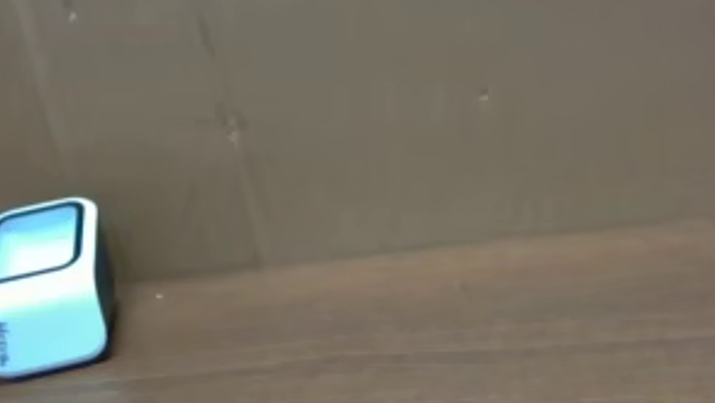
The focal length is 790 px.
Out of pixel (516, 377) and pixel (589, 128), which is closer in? pixel (516, 377)
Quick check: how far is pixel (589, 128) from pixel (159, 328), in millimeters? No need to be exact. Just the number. 347
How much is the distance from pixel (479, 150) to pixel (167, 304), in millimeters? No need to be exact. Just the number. 270
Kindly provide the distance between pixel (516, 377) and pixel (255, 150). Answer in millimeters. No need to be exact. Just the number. 281
